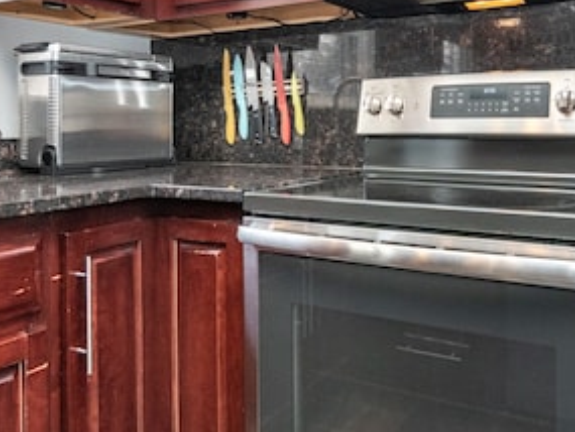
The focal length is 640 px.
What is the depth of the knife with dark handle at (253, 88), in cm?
214.8
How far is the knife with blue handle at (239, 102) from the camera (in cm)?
216.0
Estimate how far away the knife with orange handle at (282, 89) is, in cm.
208.8
